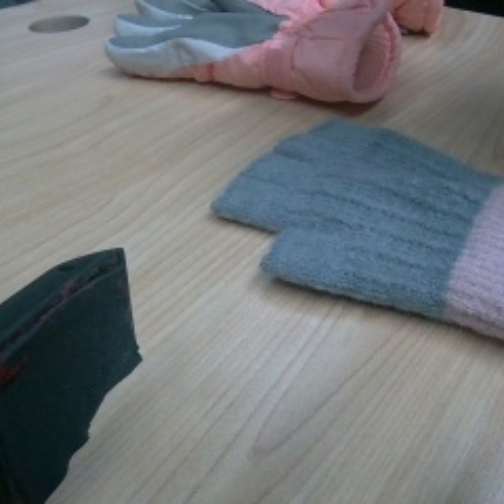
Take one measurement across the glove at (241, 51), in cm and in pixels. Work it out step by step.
Real size ≈ 18.9 cm
Opposite edges: (108, 51), (397, 51)
Size in pixels = 397 - 108 = 289 px
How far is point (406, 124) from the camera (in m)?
0.261
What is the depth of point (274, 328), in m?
0.153
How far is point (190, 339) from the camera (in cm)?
15.0
